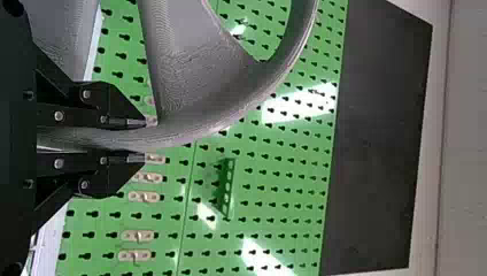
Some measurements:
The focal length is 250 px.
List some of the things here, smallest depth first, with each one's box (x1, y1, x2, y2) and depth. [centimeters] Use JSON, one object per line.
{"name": "green pegboard", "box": [57, 0, 348, 276], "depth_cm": 76.4}
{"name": "black rectangular panel", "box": [322, 0, 432, 275], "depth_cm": 105.9}

